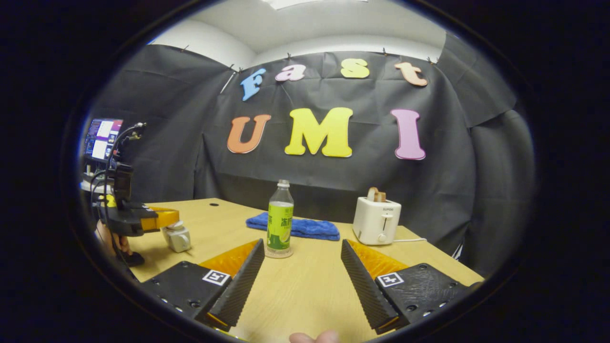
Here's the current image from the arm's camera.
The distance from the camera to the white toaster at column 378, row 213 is 42.4cm.
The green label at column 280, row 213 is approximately 5.6cm in width.
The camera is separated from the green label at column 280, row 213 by 33.8cm.
